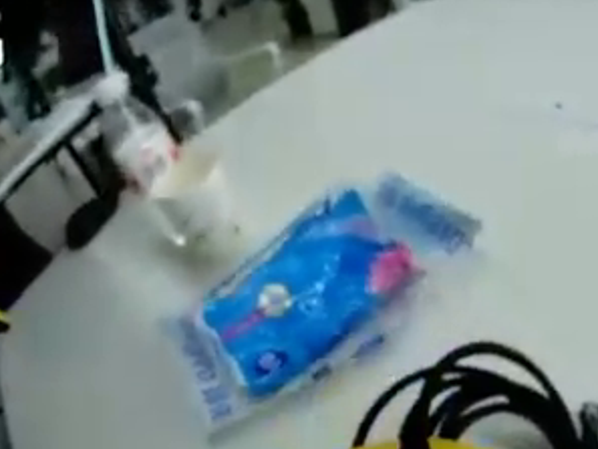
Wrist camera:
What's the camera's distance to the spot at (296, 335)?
24.7 centimeters.

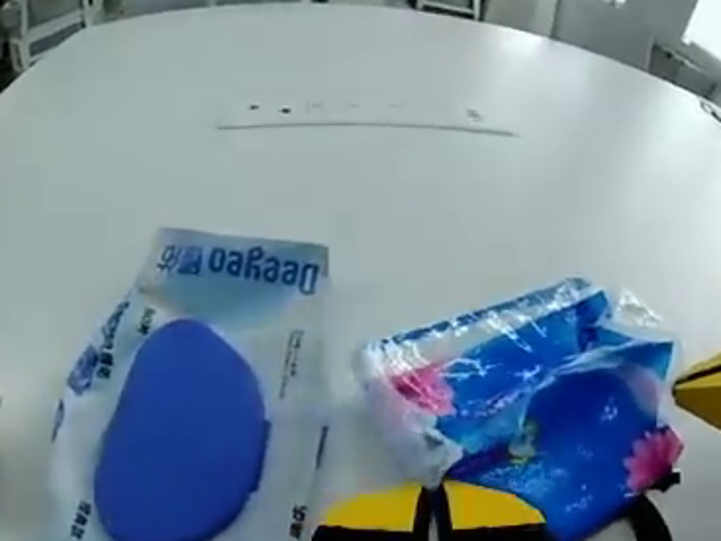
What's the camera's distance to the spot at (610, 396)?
14.7 centimeters.

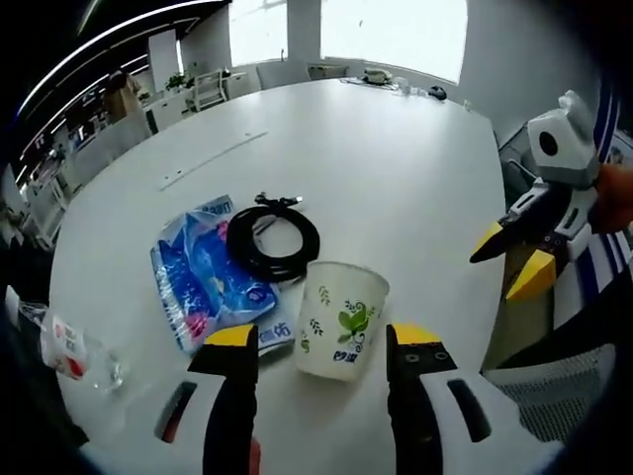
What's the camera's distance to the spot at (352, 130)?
47.7 centimeters.

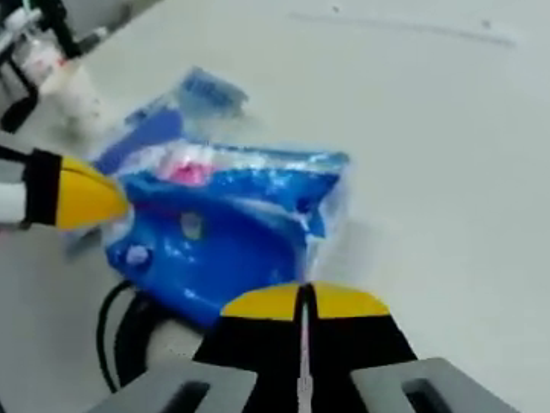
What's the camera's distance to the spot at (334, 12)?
35.4 centimeters.

